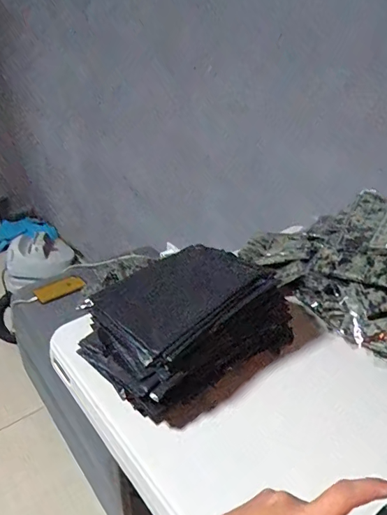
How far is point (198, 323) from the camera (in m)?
0.499
